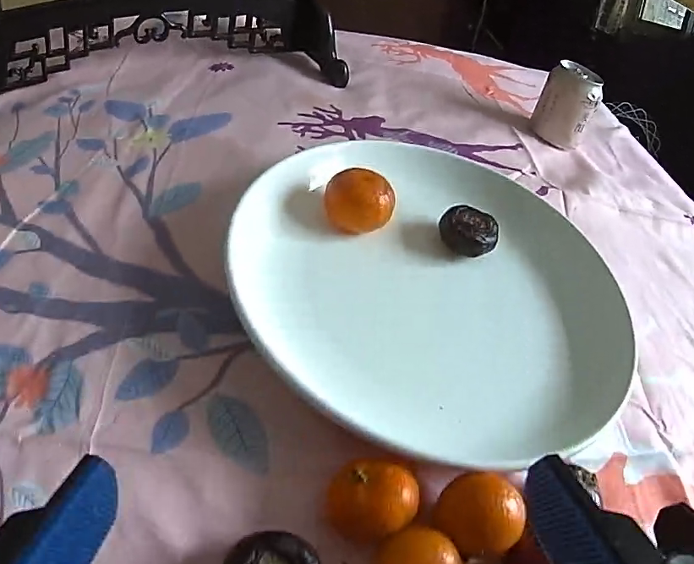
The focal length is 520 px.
nearer to lens (pixel (344, 150) / pixel (575, 198))	pixel (344, 150)
pixel (325, 258) range from camera (cm)	31.2
pixel (187, 80) or pixel (297, 293) nearer camera	pixel (297, 293)
pixel (541, 340) distance from pixel (187, 80) (cm)	39.2
camera-to-pixel (215, 235) distance (cm)	31.6
pixel (541, 340) camera range (cm)	30.4
